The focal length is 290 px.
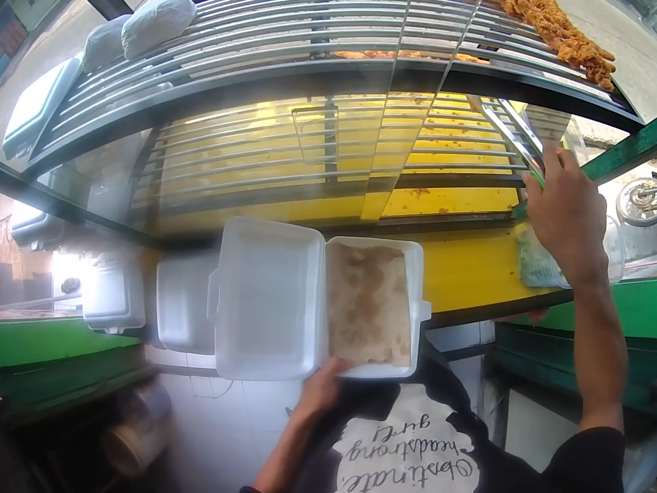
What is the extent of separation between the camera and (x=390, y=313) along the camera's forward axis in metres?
0.386

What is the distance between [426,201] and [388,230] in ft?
0.267

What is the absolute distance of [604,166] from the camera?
0.206 metres

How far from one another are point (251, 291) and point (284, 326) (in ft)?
0.201

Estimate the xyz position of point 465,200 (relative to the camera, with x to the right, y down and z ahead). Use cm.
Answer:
(23.3, -8.0, 45.1)

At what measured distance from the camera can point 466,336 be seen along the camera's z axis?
1.208 m

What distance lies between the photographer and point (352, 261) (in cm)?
39.5

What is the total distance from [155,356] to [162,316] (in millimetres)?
1027

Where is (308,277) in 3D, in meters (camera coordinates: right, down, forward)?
(-0.026, 0.040, 0.371)

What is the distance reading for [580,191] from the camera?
0.191 meters

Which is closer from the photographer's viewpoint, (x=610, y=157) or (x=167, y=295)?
(x=610, y=157)

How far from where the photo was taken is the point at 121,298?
41.4cm

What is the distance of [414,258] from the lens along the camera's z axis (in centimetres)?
37.0

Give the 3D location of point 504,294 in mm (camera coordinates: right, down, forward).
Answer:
(323, 90, 455)

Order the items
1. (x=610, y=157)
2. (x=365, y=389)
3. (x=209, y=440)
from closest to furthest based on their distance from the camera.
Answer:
(x=610, y=157) < (x=365, y=389) < (x=209, y=440)

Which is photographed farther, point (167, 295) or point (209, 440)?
point (209, 440)

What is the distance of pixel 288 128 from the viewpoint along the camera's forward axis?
0.418m

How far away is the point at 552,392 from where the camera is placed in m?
0.688

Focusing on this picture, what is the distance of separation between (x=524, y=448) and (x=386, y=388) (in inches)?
41.25

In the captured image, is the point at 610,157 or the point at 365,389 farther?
the point at 365,389

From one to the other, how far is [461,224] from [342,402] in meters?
0.343

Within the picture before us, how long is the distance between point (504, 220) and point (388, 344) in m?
0.316

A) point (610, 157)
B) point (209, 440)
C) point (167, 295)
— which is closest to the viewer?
point (610, 157)
